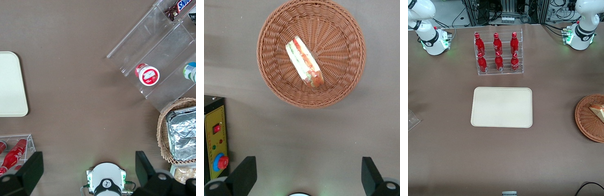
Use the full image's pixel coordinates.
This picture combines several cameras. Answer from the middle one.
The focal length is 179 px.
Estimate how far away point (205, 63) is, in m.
0.552
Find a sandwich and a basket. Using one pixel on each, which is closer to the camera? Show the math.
Sandwich: at (304, 61), depth: about 43.4 cm
Basket: at (345, 30), depth: about 48.5 cm
Depths: 43.4 < 48.5
Answer: sandwich
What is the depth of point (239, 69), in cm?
55.4
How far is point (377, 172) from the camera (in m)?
0.121
